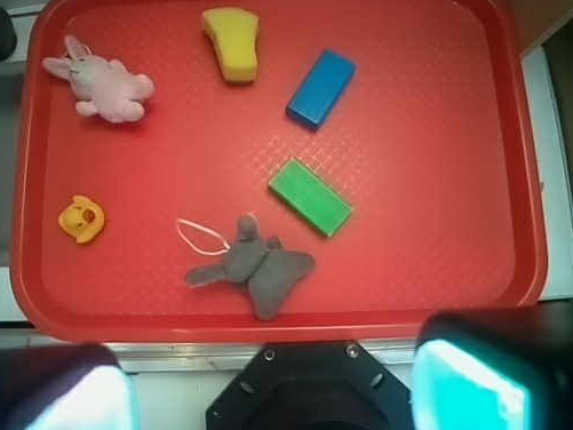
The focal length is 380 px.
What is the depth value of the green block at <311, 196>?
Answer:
Somewhere near 0.281 metres.
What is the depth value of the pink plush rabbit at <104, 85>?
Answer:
Somewhere near 0.273 metres.
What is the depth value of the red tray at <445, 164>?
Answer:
Somewhere near 0.300 metres.
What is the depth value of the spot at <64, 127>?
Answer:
Somewhere near 0.297 metres.
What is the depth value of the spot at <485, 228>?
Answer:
Somewhere near 0.296 metres.
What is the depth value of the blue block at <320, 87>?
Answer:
Somewhere near 0.293 metres.
